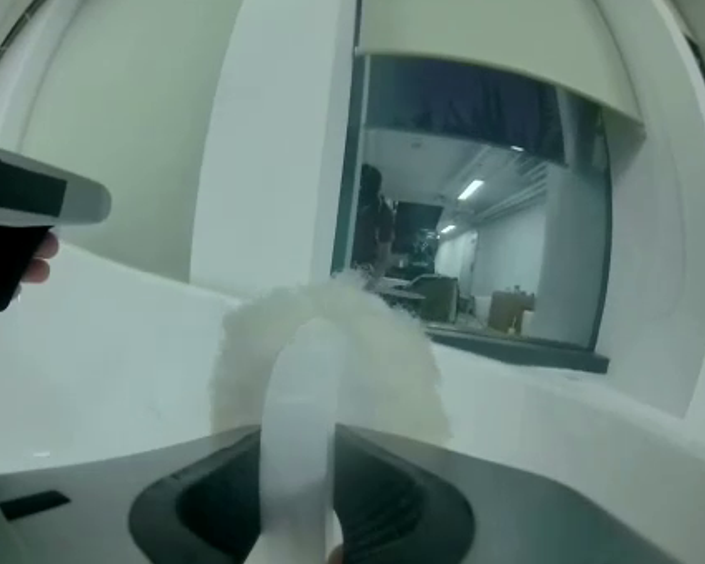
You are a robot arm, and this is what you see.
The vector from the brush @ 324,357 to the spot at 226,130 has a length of 250 millimetres.
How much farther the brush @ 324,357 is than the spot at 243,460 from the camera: 34 millimetres.
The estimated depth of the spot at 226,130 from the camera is 217 millimetres.
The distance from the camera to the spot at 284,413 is 87 millimetres.
